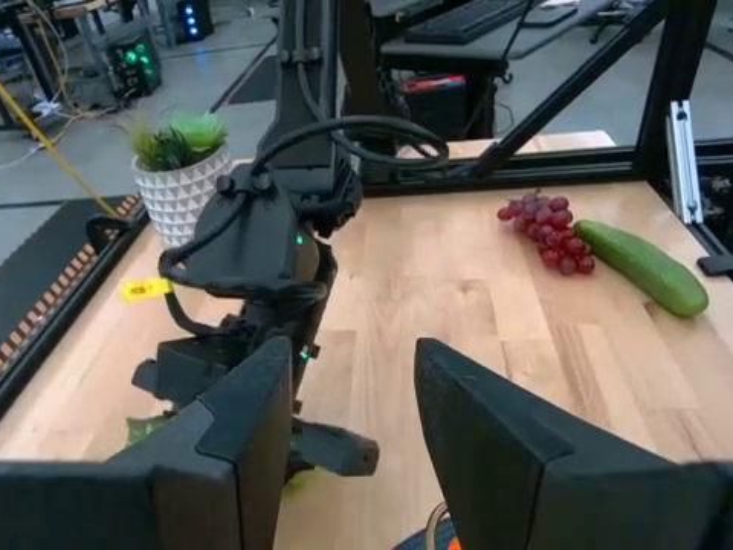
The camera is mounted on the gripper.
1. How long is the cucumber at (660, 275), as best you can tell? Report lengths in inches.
I'd guess 6.0 inches.
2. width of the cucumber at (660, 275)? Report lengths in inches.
About 1.7 inches.
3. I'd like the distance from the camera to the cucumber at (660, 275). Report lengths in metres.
Roughly 0.472 metres.
